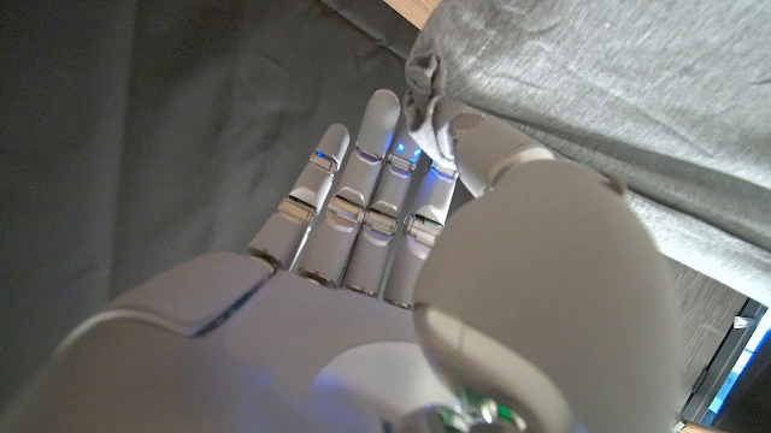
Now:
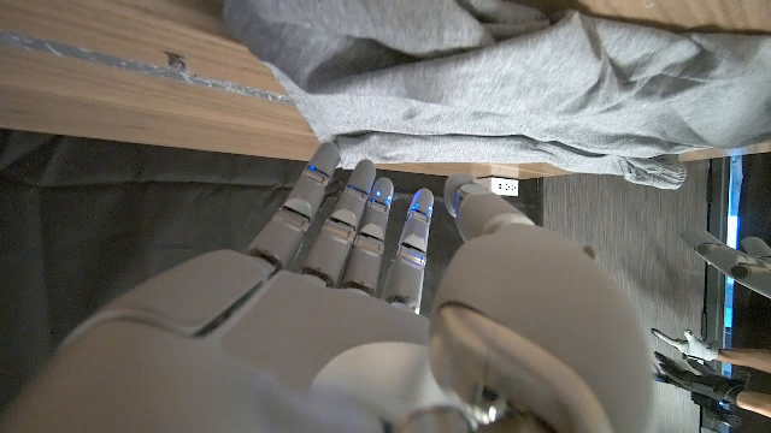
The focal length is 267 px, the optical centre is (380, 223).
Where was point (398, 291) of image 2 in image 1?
moved
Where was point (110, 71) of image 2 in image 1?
out of view
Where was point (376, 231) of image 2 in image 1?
moved
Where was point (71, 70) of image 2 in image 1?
out of view
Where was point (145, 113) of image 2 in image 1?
out of view
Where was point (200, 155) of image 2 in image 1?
out of view
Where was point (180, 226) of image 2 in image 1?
[278, 37]
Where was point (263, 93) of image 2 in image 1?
out of view
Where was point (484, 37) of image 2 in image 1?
out of view
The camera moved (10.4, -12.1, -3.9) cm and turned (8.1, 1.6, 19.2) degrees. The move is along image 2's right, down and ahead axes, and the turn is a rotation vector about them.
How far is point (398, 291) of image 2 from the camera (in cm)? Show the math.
In image 1: it moved, so can't triangulate
Depth by eye ≈ 11.0 cm
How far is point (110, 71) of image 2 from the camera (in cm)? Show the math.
In image 1: out of view, so can't triangulate
Depth by eye ≈ 19.0 cm
